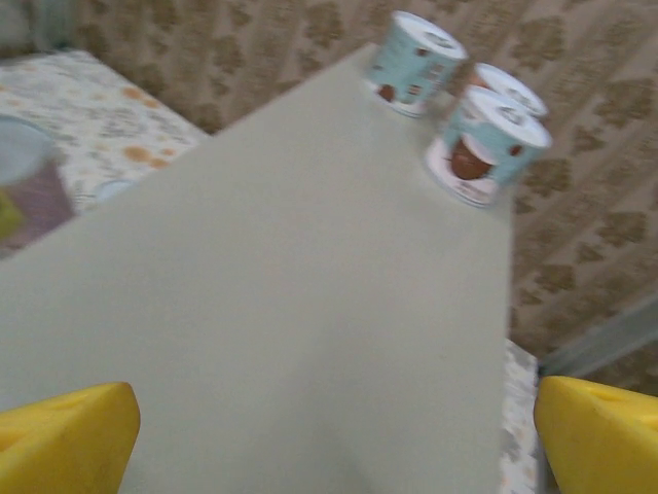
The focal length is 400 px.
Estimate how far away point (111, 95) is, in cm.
75.3
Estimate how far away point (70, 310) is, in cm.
13.8
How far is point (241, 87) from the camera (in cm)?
74.0
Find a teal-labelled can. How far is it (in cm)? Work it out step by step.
Position in the image: (416, 61)
Opposite edges: (383, 43), (442, 87)
Span in the image = √((442 − 383)² + (87 − 43)²) = 74 px
Actual span ≈ 6.6 cm
Depth = focal length × actual span ÷ span in the image = 400 × 6.6 ÷ 74 = 35.7 cm
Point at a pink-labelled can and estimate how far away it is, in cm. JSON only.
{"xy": [35, 196], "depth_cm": 22.9}
